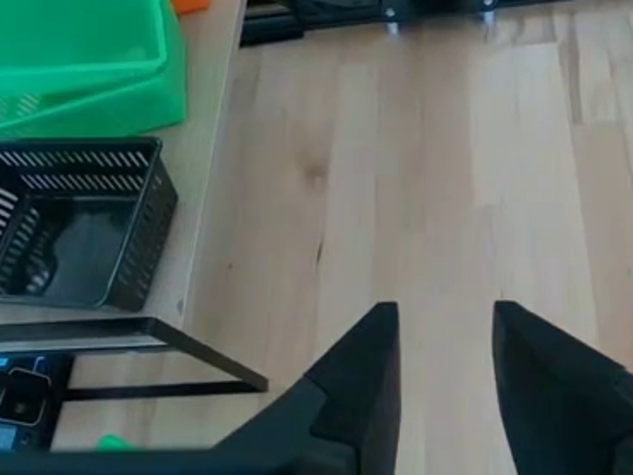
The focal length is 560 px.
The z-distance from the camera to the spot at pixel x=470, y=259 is 18.7 in.
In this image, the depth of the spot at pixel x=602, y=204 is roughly 18.1 in.
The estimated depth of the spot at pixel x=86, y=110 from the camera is 15.9 in.
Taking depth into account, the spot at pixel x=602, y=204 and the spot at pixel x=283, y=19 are 16.3 in apart.
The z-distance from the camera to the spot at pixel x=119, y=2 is 17.6 in.
